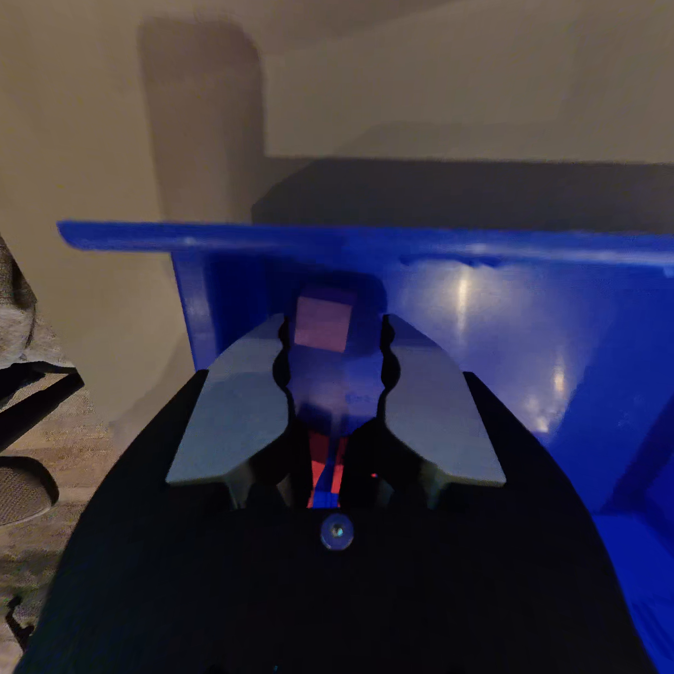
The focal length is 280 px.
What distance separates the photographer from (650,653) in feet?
0.487

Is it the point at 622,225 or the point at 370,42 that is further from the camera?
the point at 622,225

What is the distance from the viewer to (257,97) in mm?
123

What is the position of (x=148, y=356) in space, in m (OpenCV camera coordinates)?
(-0.121, 0.013, 0.182)

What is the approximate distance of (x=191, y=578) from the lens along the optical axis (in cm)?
4.4

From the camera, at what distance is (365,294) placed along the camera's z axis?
0.508 feet

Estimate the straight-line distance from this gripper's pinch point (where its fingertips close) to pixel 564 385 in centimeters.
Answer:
14.3

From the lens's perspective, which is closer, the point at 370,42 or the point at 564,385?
the point at 370,42

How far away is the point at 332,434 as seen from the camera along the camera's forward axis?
0.196 m

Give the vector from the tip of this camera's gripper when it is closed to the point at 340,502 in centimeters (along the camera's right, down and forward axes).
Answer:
(0.2, 11.9, 4.4)

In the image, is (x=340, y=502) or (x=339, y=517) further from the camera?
(x=340, y=502)

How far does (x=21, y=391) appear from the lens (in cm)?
113.9

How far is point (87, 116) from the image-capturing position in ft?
0.427

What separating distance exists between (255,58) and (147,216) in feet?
0.291

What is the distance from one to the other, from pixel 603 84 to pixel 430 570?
0.180 meters

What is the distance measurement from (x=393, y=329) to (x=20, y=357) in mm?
449

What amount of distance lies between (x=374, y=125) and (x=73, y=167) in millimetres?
148

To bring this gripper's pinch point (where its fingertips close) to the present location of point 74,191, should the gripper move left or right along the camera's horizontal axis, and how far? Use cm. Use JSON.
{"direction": "left", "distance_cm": 13.4}

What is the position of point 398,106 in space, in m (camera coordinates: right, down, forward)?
(0.027, -0.099, 0.121)

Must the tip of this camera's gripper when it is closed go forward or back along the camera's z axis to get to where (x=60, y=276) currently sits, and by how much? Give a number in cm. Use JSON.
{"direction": "forward", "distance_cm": 1.9}

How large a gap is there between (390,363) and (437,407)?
25mm

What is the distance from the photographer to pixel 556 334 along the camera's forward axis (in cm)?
15.7

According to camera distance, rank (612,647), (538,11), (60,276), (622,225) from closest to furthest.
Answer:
(612,647), (538,11), (622,225), (60,276)

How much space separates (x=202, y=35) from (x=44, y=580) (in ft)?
9.211

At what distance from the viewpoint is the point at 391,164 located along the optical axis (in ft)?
0.427

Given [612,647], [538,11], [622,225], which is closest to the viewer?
[612,647]

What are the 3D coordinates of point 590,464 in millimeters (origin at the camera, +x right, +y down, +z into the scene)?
(172, 87, 192)
